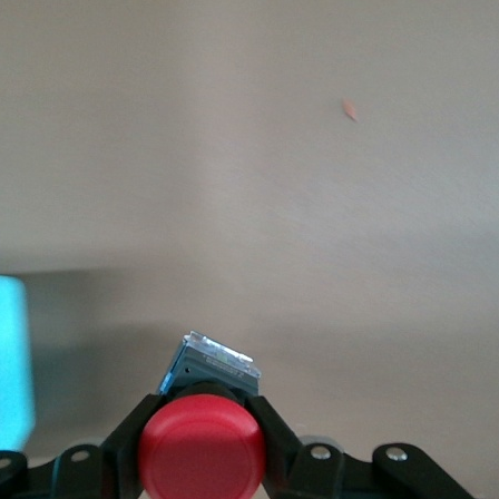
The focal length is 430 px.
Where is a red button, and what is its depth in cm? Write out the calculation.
Location: (202, 446)
Endpoints: (138, 455), (264, 455)
Span in pixels = 264 - 138 = 126 px
Actual span ≈ 3.7 cm
Distance from the camera = focal length · actual span / span in pixels = 430 · 3.7 / 126 = 12.6 cm
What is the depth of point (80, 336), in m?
0.253
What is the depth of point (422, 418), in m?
0.277
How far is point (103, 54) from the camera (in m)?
0.246
